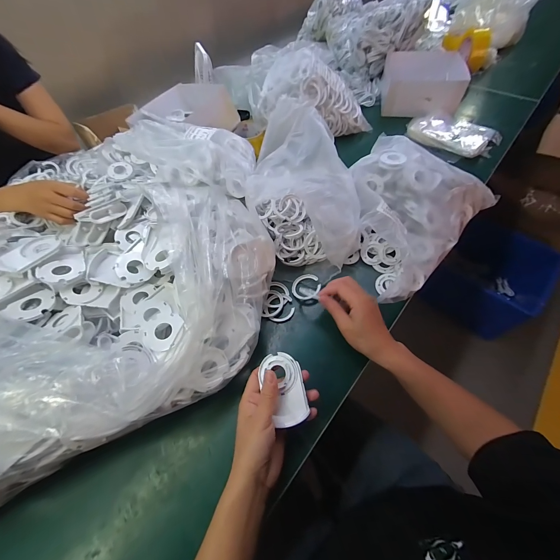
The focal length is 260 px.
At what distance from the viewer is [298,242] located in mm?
478

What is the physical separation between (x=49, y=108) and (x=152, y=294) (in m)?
0.77

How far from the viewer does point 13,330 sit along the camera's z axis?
1.085 feet

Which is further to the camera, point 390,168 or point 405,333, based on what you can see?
point 405,333

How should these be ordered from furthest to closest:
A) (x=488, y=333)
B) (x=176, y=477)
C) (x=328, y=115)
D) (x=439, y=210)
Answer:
(x=488, y=333), (x=328, y=115), (x=439, y=210), (x=176, y=477)

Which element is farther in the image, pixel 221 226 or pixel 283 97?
pixel 283 97

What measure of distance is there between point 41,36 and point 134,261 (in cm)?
140.9

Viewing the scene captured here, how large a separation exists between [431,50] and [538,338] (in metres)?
1.08

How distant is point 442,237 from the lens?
438 mm

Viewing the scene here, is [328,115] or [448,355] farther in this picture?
[448,355]

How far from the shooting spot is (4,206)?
49.9 cm

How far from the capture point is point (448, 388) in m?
0.34

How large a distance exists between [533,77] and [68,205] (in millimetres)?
1300

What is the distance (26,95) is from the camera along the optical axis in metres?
0.70

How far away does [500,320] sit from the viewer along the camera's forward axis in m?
1.02

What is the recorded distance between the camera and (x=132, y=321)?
1.235 ft

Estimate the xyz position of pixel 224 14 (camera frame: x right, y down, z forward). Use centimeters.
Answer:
(-34.0, -162.5, 157.9)

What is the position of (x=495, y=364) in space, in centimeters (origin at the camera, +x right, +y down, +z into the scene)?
(90.8, 35.4, 108.5)

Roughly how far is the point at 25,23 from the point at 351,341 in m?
1.69

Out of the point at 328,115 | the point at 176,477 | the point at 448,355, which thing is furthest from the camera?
the point at 448,355

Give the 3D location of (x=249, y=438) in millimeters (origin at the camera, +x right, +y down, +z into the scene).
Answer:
(-33, 171, 278)

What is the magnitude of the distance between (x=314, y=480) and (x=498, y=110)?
115.5cm

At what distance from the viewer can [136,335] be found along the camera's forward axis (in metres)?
0.35
